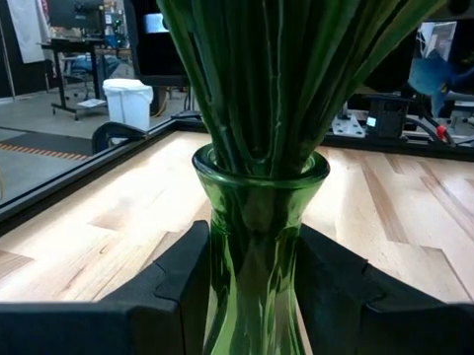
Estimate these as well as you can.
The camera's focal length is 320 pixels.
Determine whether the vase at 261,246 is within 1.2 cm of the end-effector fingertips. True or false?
false
